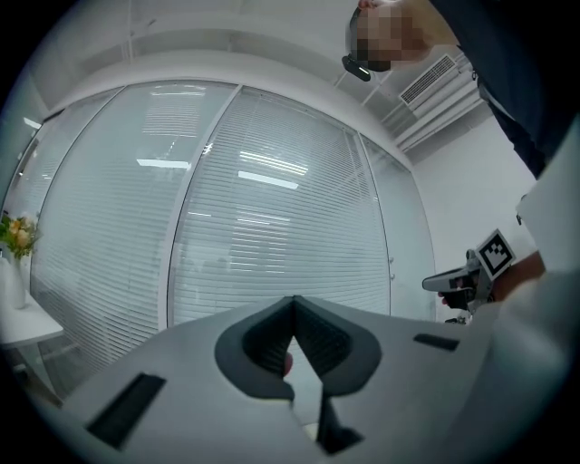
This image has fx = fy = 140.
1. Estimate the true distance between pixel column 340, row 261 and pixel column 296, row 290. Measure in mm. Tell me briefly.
Just about 220 mm.
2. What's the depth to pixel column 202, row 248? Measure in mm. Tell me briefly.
Depth: 359 mm.
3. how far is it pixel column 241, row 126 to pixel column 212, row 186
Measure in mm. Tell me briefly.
Somewhere around 328 mm.
